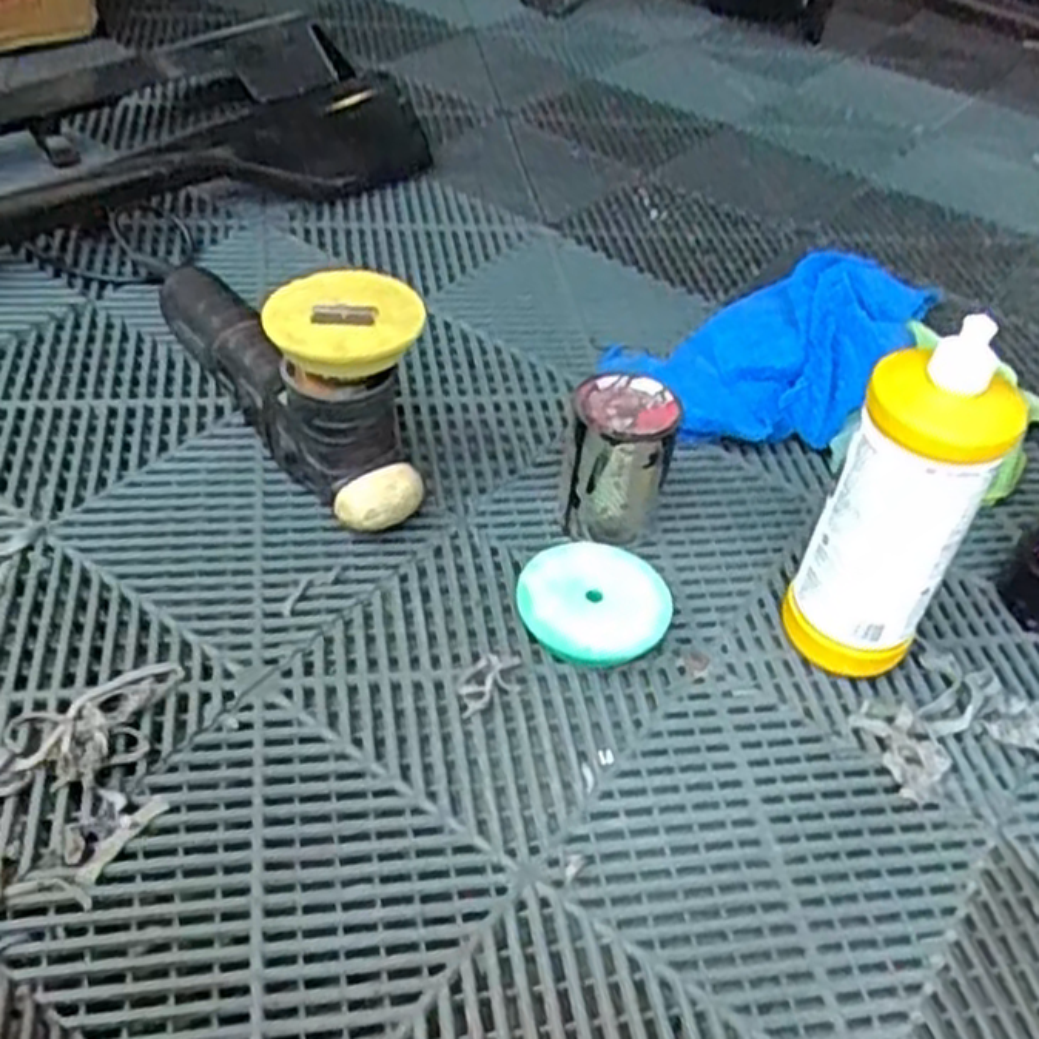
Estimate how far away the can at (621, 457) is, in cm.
77.2
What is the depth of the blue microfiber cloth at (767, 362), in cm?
92.7
